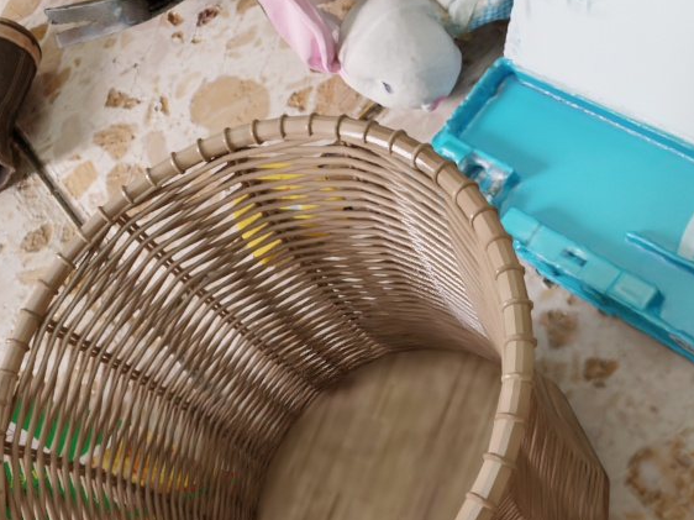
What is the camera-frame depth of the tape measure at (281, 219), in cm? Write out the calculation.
Edges: (231, 209), (345, 209)
True size across the line of sight ≈ 6.8 cm
Size in pixels = 345 − 231 = 114 px
Focal length ≈ 1130 px
Distance = focal length × true size / size in pixels = 1130 × 6.8 / 114 = 67.4 cm
